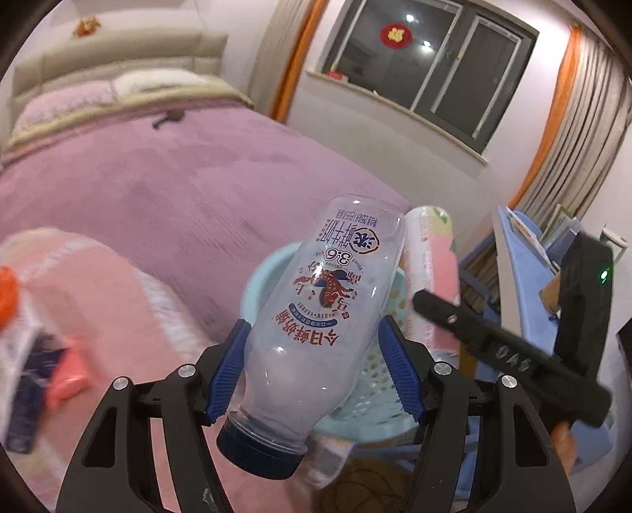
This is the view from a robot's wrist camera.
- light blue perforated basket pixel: <253, 284>
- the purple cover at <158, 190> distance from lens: 56 centimetres
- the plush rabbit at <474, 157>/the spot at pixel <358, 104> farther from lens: no plush rabbit visible
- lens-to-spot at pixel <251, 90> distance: 199 centimetres
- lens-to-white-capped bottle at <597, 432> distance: not visible
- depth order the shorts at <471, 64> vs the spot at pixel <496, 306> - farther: not in this picture
